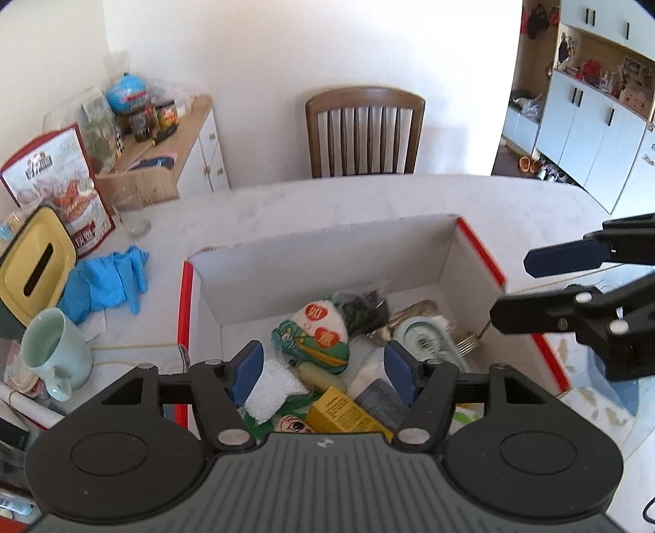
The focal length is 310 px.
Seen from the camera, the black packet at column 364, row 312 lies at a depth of 31.2 cm.
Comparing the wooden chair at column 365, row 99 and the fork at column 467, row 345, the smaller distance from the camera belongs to the fork.
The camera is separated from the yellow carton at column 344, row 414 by 23.7 cm.
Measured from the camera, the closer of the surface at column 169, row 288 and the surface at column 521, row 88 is the surface at column 169, row 288.
